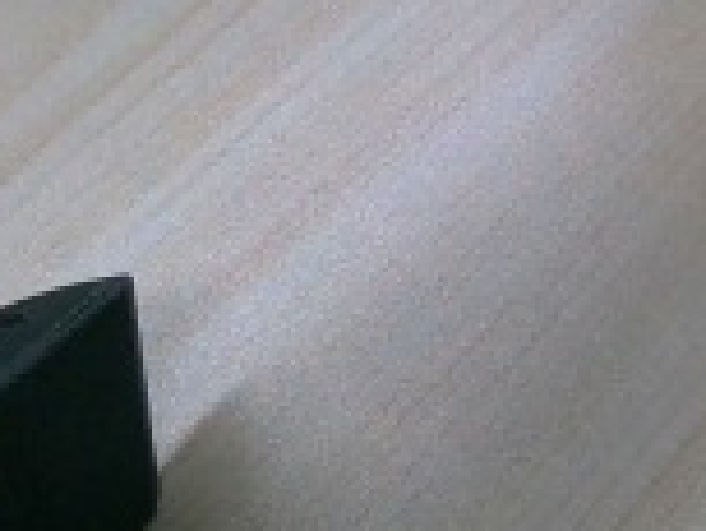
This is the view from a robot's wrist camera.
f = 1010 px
When you look at this picture and think about how far things are from the camera, which would you say is nearer, pixel 122,468 or pixel 196,431?
Answer: pixel 122,468
When you look at this picture and think about how far things are from the camera, which would you say is nearer, pixel 329,385 or pixel 99,514?
Answer: pixel 99,514
Compute the norm of the vector from pixel 29,177 to pixel 122,468.
Answer: roughly 4.9 centimeters
Does pixel 639,196 sit beyond the 5 centimeters mark from the camera? Yes or no?
Answer: yes
